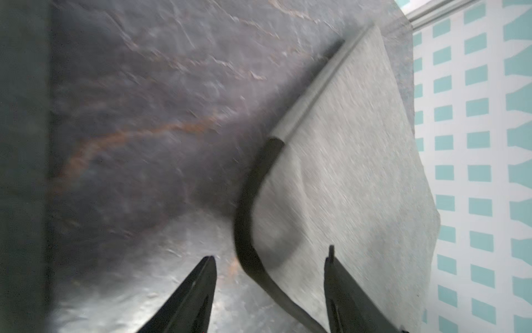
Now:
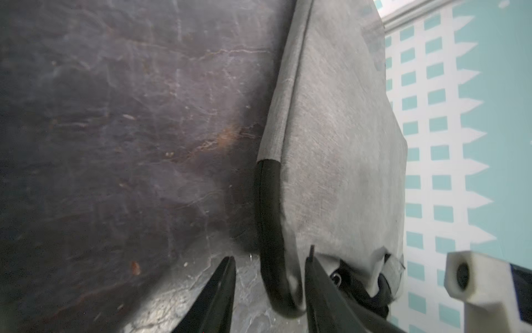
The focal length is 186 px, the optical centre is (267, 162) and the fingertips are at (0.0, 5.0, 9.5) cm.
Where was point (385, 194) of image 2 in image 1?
[405, 254]
